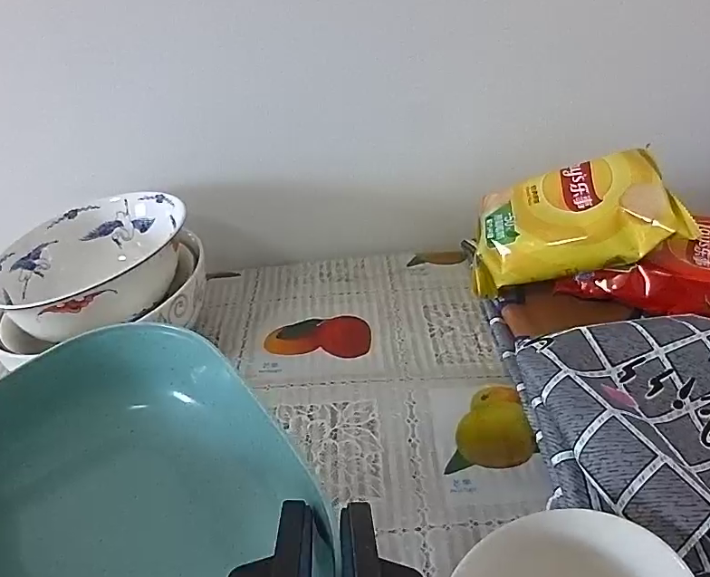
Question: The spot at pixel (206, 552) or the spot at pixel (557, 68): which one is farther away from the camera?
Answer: The spot at pixel (557, 68) is further.

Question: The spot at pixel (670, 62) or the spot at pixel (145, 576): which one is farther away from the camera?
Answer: The spot at pixel (670, 62) is further.

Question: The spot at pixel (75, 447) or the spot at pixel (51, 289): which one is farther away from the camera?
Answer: The spot at pixel (51, 289) is further.

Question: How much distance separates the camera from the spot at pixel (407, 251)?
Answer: Roughly 556 mm from the viewpoint.

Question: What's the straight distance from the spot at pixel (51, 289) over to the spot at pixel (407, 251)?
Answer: 342 mm or so.

